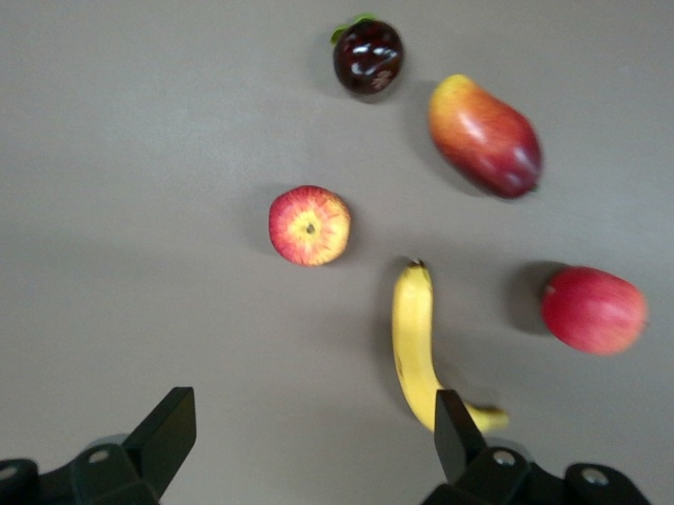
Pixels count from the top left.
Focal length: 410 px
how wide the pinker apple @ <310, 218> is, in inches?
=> approx. 2.7 in
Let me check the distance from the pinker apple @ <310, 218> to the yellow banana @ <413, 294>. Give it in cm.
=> approx. 11.9 cm
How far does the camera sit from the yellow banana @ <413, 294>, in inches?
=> approx. 14.8 in
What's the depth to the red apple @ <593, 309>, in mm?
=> approx. 337 mm
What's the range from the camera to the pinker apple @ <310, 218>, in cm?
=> approx. 34.1 cm
